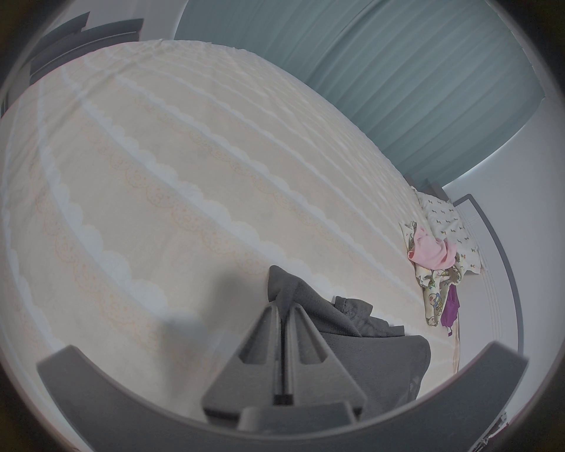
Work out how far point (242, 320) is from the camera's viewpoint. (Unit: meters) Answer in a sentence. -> The depth of point (242, 320) is 0.093 meters.
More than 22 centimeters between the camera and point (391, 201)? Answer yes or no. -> Yes.
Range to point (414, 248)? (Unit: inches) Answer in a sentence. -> Point (414, 248) appears at a camera distance of 11.9 inches.
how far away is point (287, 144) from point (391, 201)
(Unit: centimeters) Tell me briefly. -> Straight-line distance, point (391, 201) to point (287, 144): 37.6 centimeters.
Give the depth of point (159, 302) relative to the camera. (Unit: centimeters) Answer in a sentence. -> The estimated depth of point (159, 302) from the camera is 7.2 centimeters.
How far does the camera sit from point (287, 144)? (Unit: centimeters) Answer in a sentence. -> Point (287, 144) is at a depth of 22.1 centimeters.
